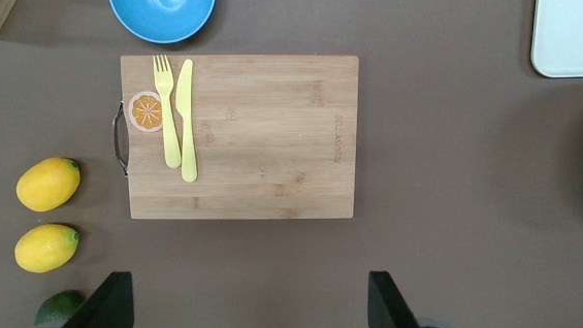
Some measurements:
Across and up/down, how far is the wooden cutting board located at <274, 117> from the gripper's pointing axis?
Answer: 0.7cm right, 4.4cm up
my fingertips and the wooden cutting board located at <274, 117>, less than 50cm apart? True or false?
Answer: true
